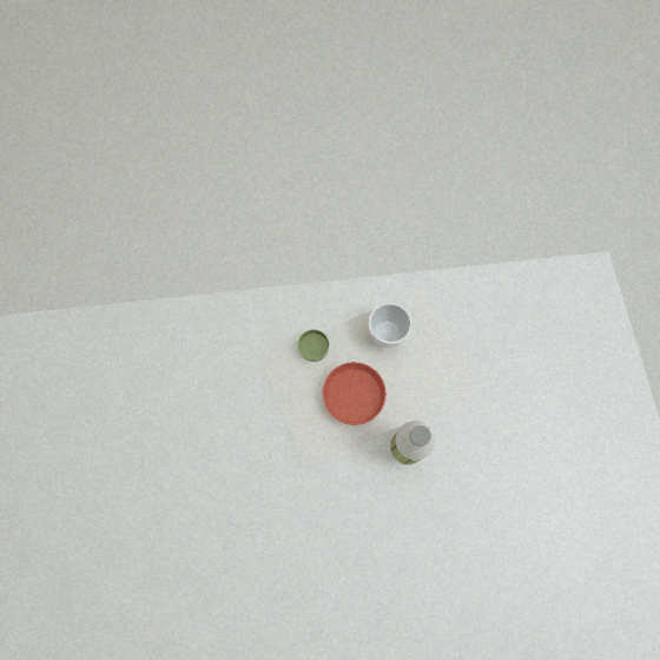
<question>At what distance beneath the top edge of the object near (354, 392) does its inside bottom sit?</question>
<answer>0.022 m</answer>
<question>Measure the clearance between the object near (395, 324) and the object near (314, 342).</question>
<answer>0.076 m</answer>
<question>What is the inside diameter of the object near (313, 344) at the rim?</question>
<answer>0.055 m</answer>
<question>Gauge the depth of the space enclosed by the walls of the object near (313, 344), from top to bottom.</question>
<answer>0.019 m</answer>
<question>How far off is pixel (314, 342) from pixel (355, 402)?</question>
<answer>0.136 m</answer>
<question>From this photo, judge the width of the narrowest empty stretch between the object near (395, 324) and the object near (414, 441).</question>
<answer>0.143 m</answer>
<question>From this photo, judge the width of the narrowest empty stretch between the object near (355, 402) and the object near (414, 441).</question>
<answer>0.043 m</answer>
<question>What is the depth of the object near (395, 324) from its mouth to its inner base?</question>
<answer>0.058 m</answer>
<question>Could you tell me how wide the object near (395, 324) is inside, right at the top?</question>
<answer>0.069 m</answer>
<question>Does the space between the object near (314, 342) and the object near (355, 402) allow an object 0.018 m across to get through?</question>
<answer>Yes</answer>
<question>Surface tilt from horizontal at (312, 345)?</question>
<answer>0 deg</answer>
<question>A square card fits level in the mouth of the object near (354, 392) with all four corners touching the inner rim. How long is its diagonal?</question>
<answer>0.108 m</answer>
